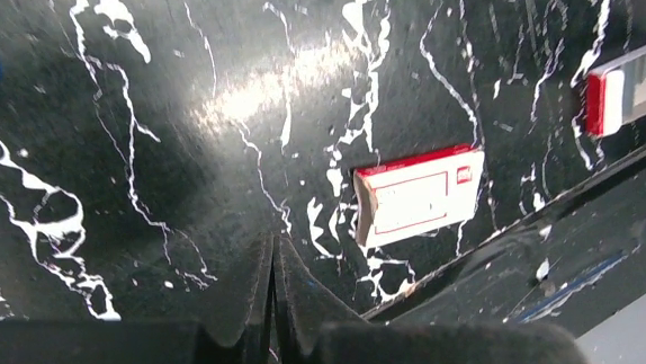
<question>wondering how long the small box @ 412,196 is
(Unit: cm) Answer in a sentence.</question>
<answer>At full length, the small box @ 412,196 measures close to 6.6 cm.</answer>
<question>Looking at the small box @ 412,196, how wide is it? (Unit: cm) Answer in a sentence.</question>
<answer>The small box @ 412,196 has a width of 4.0 cm.</answer>
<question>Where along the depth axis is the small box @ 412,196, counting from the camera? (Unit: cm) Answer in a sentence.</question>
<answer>The small box @ 412,196 lies at roughly 22.0 cm from the camera.</answer>
